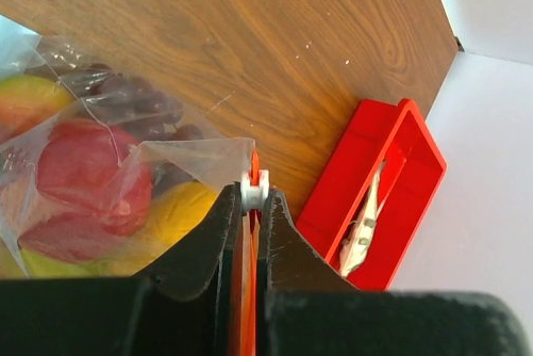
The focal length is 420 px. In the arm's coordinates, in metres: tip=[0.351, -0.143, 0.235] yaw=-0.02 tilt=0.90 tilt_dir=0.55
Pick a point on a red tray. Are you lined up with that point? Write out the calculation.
Red tray: pixel (392, 133)
Going straight down, the gripper lands at: (40, 78)
Error right in the image ≈ 0.396 m
Error up in the image ≈ -0.146 m
Image right, in the arm's axes = (cos(yaw), sin(yaw)) = (cos(-0.02), sin(-0.02)) = (1.000, -0.020)
Image up, in the arm's axes = (-sin(yaw), cos(yaw)) = (0.020, 1.000)
Move = error right × image right + error up × image up = 0.396 × (1.000, -0.020) + (-0.146) × (0.020, 1.000) = (0.393, -0.154) m
New position = tip + move = (0.351, -0.143) + (0.393, -0.154) = (0.744, -0.297) m
Distance to move = √(0.393² + (-0.154)²) = 0.422 m
Lined up (within 0.02 m)? 0.422 ≥ 0.02, so no
